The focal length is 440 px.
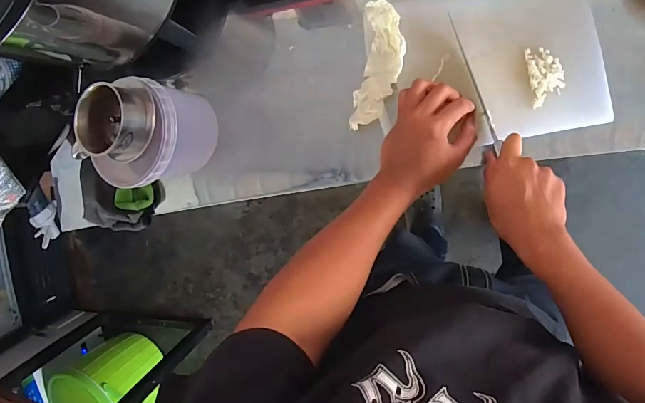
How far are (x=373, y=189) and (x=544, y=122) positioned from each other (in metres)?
0.233

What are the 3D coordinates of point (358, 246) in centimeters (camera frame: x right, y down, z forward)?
(3.7, 4.6, 44.8)

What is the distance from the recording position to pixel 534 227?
41.2cm

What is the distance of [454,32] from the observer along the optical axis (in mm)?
497

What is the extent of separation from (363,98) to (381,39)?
7.8 centimetres

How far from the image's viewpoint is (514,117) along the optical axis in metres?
0.496

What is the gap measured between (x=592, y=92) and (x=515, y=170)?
0.175 metres

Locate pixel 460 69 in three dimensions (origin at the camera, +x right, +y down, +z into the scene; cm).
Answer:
(16.4, -16.4, 50.1)

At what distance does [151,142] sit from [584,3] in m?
0.562

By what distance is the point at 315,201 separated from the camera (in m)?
1.404

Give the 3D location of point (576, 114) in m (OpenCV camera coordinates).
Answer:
(0.316, -0.115, 0.481)

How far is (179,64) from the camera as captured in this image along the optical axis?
605 mm

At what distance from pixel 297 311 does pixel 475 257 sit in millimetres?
1052

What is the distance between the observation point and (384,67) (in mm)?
520

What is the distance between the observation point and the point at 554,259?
1.263ft

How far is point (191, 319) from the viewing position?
1604mm

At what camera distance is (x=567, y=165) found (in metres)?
1.215
